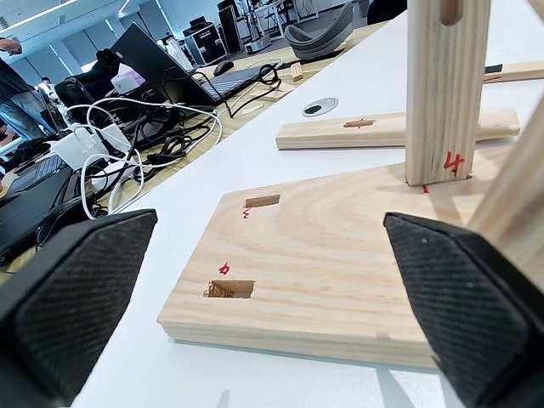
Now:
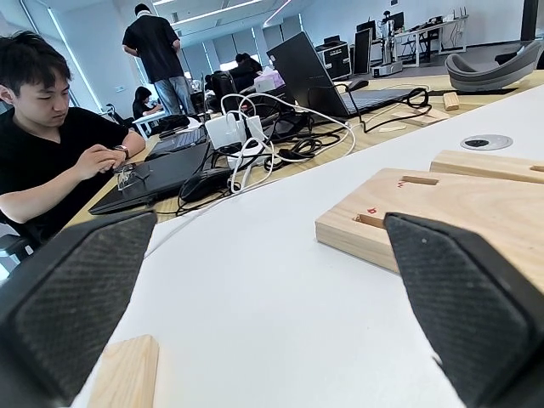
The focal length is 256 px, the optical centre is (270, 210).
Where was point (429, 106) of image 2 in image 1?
[279, 80]
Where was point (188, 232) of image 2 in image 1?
hidden
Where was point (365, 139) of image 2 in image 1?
[230, 125]
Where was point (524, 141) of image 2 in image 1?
[346, 100]
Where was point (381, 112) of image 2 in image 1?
[244, 93]
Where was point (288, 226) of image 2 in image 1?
[158, 240]
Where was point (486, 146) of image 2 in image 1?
[319, 111]
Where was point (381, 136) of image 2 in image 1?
[244, 118]
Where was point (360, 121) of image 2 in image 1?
[226, 106]
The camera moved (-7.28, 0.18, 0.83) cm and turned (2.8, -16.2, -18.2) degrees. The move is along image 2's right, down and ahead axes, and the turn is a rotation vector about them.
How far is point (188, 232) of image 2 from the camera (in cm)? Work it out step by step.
Match in image 1: hidden, so can't triangulate
Estimated depth ≈ 37.2 cm
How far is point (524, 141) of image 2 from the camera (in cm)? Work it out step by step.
Match in image 1: (346, 100)
Lens distortion: small
With the camera's turn undone = (346, 100) rotated by (-2.8, 16.2, 18.2) degrees = (466, 144)
Parallax in x = 466 - 524 = -58 px
Pixels from centre = 466 - 270 = 196 px
Depth = (focal length × move right - pixels from centre × move ahead) / parallax = (256 × (-7.28) - 196 × 0.83) / (-58) = (-1863.68 - 162.68) / (-58) = -2026.36 / (-58) = 34.9 cm
